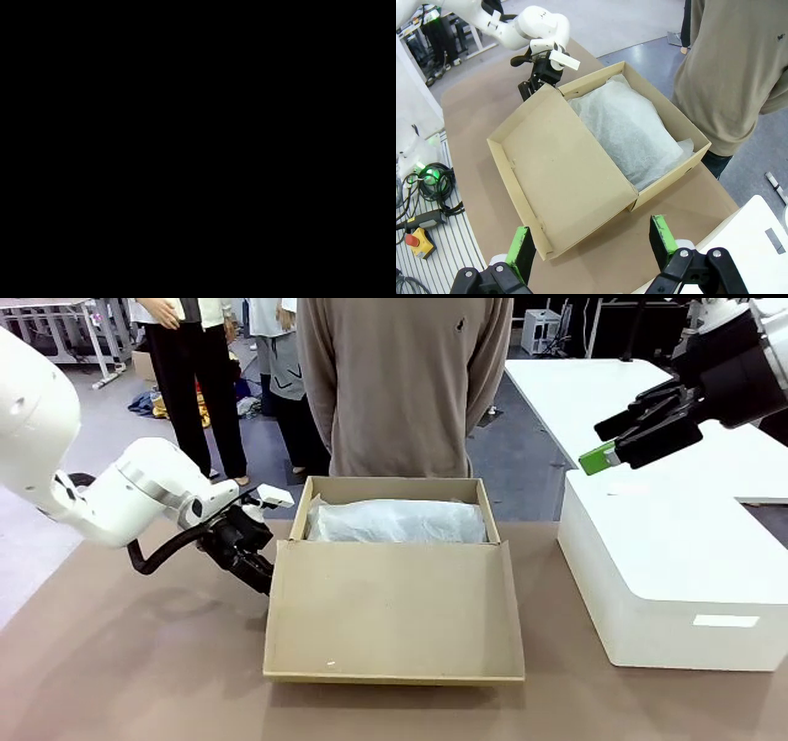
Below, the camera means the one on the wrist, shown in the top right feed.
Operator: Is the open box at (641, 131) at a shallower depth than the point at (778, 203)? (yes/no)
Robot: Yes.
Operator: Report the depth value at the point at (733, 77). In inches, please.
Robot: Depth: 14.5 in.
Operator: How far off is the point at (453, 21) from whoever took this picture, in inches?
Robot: Around 78.6 in.
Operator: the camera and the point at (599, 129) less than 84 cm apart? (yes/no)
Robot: Yes.
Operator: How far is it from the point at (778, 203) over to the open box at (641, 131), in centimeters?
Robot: 125.4 cm or so.
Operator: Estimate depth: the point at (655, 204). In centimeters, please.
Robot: It's about 47.2 cm away.
